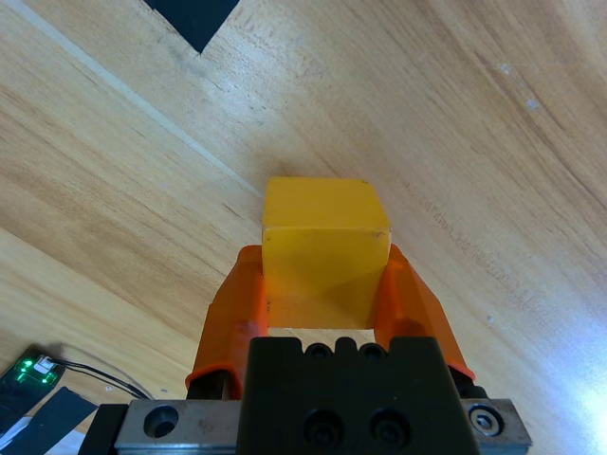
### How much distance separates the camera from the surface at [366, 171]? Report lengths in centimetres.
15.6 centimetres

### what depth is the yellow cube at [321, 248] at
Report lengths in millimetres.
118 millimetres

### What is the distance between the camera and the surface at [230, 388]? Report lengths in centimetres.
8.9 centimetres

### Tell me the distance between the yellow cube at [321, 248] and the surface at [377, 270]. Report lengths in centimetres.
2.0 centimetres

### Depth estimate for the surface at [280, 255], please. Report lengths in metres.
0.119 metres

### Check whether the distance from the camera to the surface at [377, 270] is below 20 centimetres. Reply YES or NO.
YES

